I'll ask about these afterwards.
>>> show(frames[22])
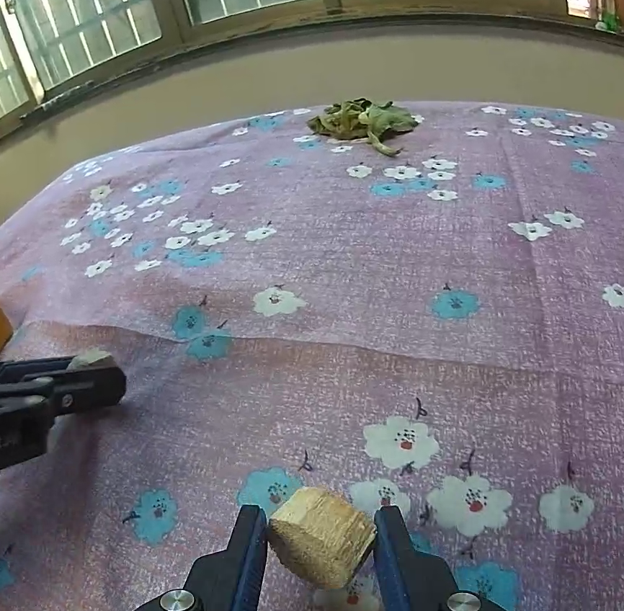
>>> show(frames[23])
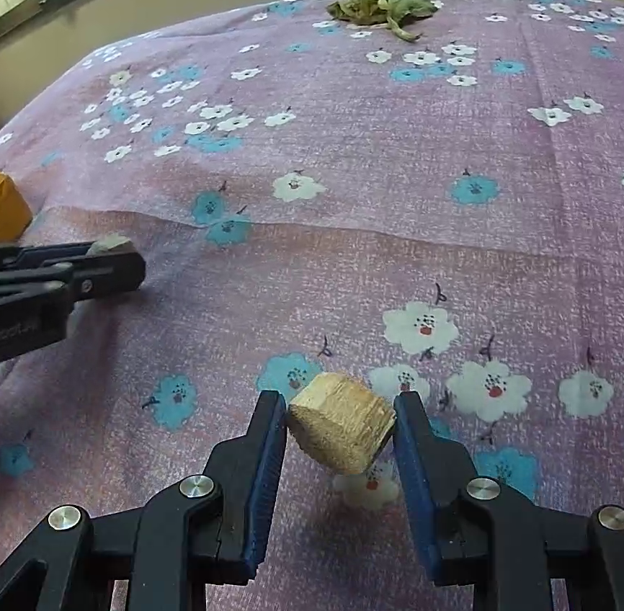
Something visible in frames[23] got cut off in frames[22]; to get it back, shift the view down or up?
down

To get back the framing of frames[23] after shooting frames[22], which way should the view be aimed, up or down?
down

